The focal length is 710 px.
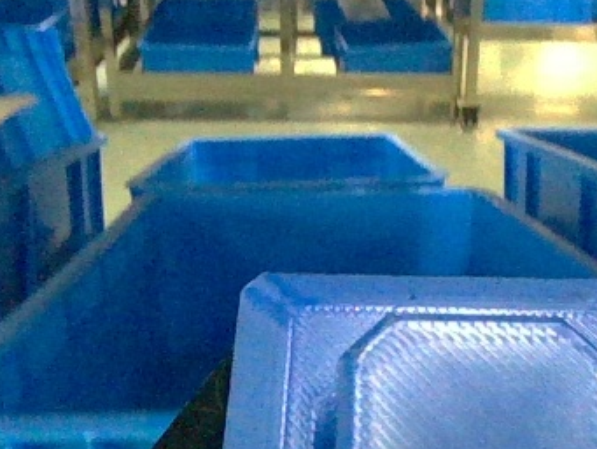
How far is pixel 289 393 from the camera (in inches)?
2.58

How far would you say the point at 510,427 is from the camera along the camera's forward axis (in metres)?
0.063

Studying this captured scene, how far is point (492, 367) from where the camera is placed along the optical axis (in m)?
0.065

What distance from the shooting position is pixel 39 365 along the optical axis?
1.145 feet

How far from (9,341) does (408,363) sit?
0.295 metres

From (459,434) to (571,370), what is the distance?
13 millimetres

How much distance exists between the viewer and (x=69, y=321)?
0.396 metres

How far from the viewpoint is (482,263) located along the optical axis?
2.027 feet

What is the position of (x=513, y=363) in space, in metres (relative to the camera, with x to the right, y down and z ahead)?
(0.020, 0.013, 0.065)

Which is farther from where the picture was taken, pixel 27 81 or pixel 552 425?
pixel 27 81

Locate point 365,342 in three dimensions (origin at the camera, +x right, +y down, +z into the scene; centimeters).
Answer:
(0.6, 1.1, 6.6)

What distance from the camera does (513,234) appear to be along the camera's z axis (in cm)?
53.5

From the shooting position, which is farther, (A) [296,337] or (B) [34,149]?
(B) [34,149]

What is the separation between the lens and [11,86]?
810mm

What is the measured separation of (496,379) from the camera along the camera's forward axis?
0.065 meters

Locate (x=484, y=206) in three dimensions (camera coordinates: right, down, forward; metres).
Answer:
(0.164, -0.016, 0.613)

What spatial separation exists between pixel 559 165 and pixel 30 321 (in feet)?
2.166

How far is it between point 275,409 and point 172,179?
33.32 inches

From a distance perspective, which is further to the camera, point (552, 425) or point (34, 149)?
point (34, 149)

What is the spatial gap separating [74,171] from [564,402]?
93.2 centimetres
